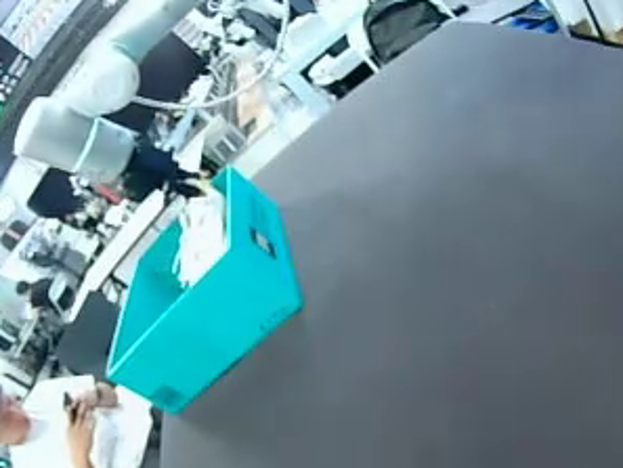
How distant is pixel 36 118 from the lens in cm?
57.0

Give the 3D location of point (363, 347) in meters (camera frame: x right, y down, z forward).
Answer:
(0.059, 0.127, 0.485)

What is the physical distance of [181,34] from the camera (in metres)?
5.195

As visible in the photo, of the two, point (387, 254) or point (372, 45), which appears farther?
point (372, 45)

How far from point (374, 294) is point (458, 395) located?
0.637 ft

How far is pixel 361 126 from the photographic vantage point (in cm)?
92.6

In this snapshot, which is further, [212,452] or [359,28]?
[359,28]

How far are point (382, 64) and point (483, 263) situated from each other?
1466 millimetres

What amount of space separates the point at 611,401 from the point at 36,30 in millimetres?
7126

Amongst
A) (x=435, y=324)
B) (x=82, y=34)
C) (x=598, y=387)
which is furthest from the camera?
(x=82, y=34)

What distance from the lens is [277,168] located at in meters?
1.102

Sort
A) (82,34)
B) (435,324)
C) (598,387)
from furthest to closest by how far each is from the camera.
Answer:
1. (82,34)
2. (435,324)
3. (598,387)

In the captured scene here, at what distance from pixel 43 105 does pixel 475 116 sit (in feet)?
2.178

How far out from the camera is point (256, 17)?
11.039 ft

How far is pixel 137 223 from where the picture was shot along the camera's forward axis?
102.05 inches

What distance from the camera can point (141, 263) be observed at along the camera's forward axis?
3.030ft

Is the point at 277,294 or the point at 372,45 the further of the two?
the point at 372,45

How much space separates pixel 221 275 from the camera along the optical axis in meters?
0.573

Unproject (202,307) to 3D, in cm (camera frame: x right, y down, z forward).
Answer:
(-14.9, 9.6, 58.7)

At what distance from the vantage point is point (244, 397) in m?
0.574

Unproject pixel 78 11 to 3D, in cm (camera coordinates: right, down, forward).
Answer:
(-327.5, -341.5, 519.0)

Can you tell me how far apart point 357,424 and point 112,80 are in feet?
1.948

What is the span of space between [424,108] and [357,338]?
0.495 metres
